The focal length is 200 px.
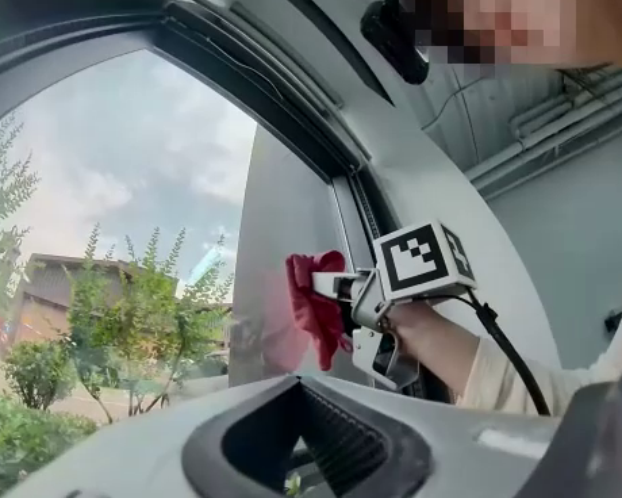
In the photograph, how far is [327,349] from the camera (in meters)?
0.257

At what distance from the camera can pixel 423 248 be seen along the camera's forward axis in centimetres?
16.8

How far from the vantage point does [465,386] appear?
0.144 metres

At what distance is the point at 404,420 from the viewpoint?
0.177 feet

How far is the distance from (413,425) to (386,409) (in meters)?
0.014

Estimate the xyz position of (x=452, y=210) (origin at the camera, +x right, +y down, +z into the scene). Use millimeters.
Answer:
(351, -102, 461)

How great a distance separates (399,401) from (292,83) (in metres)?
0.631

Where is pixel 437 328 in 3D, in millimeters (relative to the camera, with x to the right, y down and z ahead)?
(125, 74, 174)

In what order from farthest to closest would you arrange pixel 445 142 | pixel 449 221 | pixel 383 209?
pixel 445 142 → pixel 383 209 → pixel 449 221

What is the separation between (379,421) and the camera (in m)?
0.055

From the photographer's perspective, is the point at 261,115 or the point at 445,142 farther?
the point at 445,142

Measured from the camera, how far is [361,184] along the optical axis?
61.9 cm

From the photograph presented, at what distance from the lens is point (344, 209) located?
60.1 centimetres

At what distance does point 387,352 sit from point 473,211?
43.4 centimetres

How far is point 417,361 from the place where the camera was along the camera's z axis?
196mm

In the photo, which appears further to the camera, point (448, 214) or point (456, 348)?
point (448, 214)

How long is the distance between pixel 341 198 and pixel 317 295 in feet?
1.397

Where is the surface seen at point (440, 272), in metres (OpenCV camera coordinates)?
(0.106, 0.017, 0.153)

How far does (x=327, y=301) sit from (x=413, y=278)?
131 mm

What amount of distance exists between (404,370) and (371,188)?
541mm

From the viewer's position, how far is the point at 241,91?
432 millimetres

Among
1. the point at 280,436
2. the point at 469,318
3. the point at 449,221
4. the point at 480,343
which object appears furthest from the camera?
the point at 449,221

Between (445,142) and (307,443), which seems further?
(445,142)
